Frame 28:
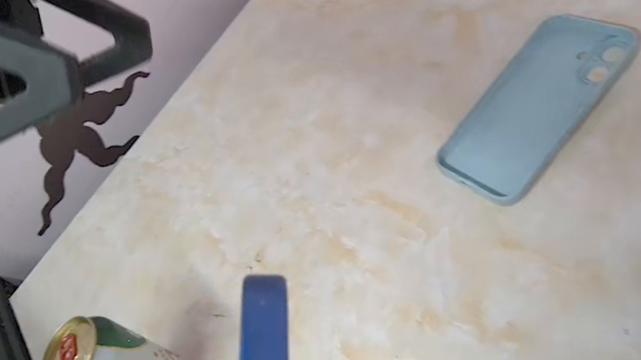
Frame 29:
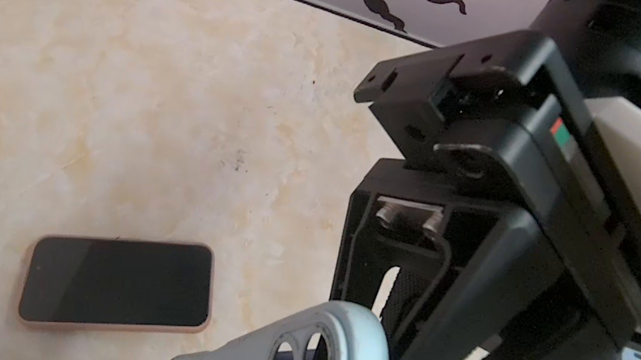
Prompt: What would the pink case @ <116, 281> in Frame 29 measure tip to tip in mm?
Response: Approximately 149 mm

